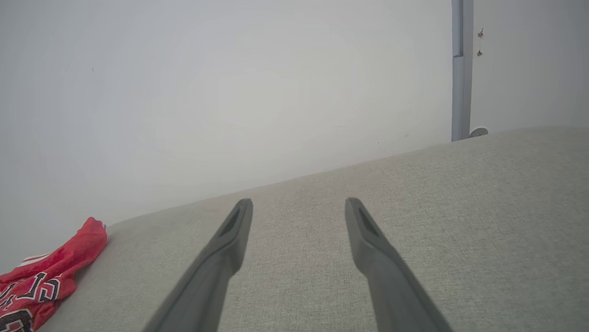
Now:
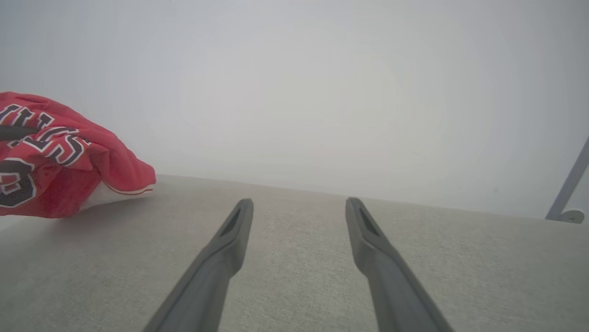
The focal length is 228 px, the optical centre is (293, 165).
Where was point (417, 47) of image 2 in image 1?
[305, 47]
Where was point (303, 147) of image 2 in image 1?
[252, 152]
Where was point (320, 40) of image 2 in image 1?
[232, 65]
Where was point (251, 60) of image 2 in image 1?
[184, 96]
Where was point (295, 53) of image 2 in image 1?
[216, 80]
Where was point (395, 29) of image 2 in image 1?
[284, 40]
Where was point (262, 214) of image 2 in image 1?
[228, 214]
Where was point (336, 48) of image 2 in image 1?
[246, 67]
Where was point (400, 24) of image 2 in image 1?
[285, 34]
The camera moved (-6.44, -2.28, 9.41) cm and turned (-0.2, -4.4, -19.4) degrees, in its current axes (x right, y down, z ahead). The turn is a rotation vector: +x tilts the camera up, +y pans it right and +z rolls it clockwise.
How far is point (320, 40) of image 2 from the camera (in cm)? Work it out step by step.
Match in image 1: (232, 65)
Lens distortion: small
Corrected for the turn = (232, 65) rotated by (0.2, 4.4, 19.4) degrees = (286, 54)
Disparity in x = 286 - 320 = -34 px
Pixels from centre = 286 - 293 = -7 px
Depth = (focal length * move right - pixels from centre * move ahead) / disparity = (228 * (-6.44) - (-7) * 9.41) / (-34) = (-1468.32 - (-65.87)) / (-34) = -1402.45 / (-34) = 41.2 cm
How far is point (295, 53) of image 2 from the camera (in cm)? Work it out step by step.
Match in image 1: (216, 80)
Lens distortion: small
Corrected for the turn = (216, 80) rotated by (0.2, 4.4, 19.4) degrees = (267, 63)
Disparity in x = 267 - 295 = -28 px
Pixels from centre = 267 - 293 = -26 px
Depth = (focal length * move right - pixels from centre * move ahead) / disparity = (228 * (-6.44) - (-26) * 9.41) / (-28) = (-1468.32 - (-244.66)) / (-28) = -1223.66 / (-28) = 43.7 cm
